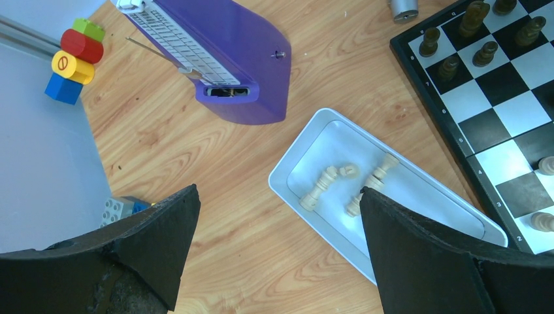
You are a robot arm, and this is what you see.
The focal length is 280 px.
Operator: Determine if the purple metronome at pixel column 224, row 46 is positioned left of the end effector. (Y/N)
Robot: Y.
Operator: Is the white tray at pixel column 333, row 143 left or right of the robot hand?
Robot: Right.
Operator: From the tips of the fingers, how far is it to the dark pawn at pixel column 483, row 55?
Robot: 23.2 centimetres.
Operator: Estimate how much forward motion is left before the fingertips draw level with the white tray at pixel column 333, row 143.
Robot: 13.5 centimetres.
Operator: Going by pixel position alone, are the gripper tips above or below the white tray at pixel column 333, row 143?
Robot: Below.
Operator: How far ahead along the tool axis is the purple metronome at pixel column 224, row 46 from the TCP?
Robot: 14.6 centimetres.
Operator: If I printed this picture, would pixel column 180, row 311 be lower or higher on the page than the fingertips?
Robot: Lower.
